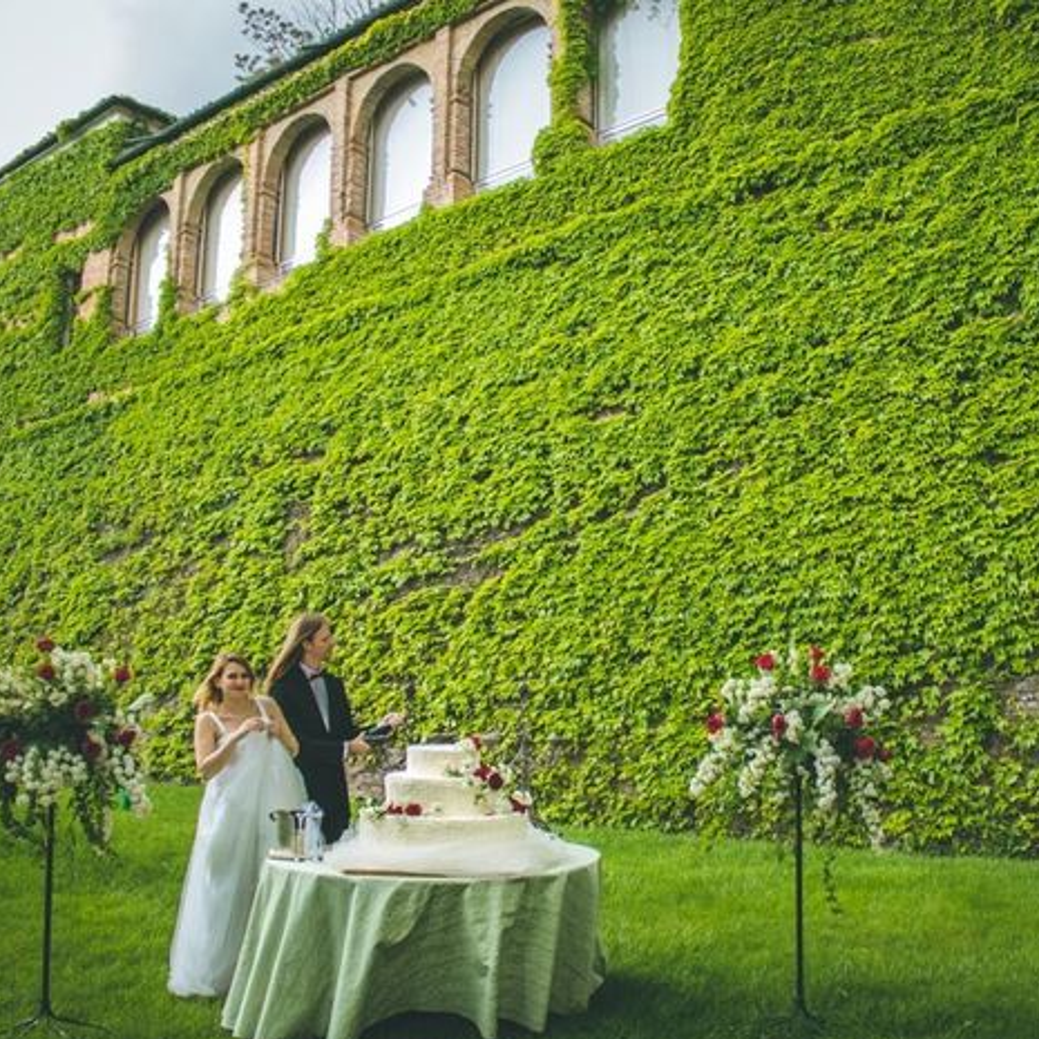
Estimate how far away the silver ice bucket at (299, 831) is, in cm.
498.8
